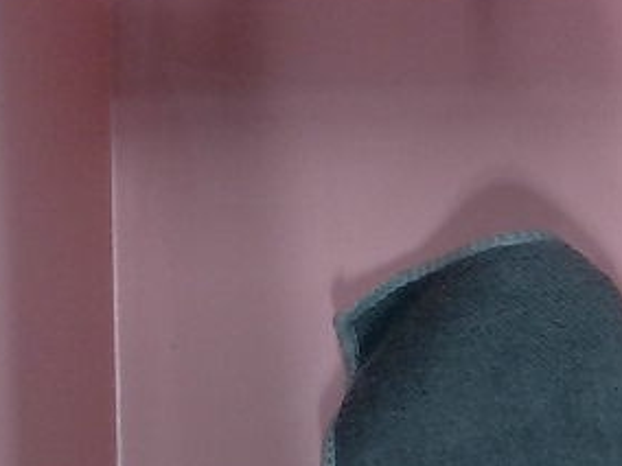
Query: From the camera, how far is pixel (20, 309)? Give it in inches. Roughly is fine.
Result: 10
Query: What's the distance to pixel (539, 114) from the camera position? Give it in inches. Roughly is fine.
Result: 13
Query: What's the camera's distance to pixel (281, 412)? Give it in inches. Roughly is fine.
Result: 13
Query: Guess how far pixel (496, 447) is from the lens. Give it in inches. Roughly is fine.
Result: 12
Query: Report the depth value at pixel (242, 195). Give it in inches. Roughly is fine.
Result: 13
